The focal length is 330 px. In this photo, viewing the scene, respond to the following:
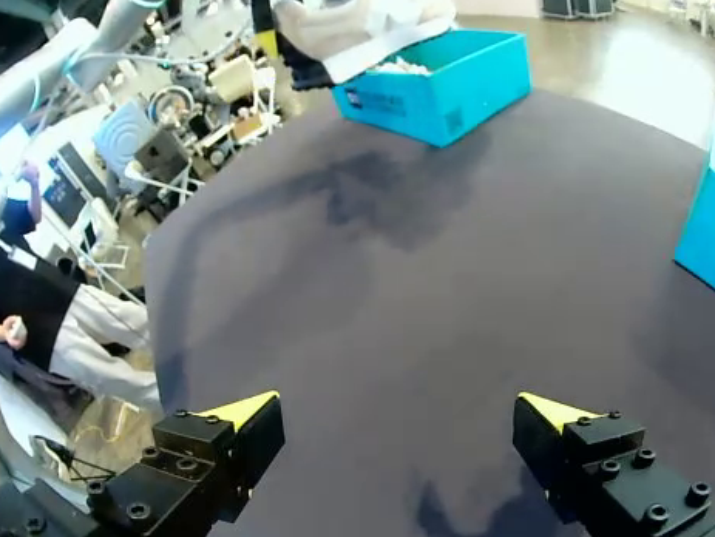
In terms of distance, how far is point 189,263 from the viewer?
2.080 feet

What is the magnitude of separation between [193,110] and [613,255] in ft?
11.872

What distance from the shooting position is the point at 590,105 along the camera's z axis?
0.474 metres

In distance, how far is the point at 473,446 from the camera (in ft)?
0.808

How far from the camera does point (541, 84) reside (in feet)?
6.860

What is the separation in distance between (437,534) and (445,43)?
3.039ft

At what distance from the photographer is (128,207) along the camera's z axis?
3970 millimetres

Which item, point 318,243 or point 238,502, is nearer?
point 238,502

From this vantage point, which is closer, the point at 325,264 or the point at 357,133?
the point at 325,264

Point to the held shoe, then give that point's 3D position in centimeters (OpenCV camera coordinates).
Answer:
[365, 17], at (-0.2, -27.1, 27.5)

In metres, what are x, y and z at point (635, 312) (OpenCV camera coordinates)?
(0.287, 0.044, 0.245)

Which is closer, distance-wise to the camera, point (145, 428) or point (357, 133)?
point (357, 133)

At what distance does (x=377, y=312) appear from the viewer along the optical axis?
376 mm

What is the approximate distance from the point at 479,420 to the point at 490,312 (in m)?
0.116

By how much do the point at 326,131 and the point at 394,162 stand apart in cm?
28.6

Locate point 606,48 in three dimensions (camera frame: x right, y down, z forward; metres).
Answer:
(2.772, -2.680, 2.294)

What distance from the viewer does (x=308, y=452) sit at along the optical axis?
0.991 feet

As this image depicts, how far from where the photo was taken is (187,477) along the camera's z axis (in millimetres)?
54
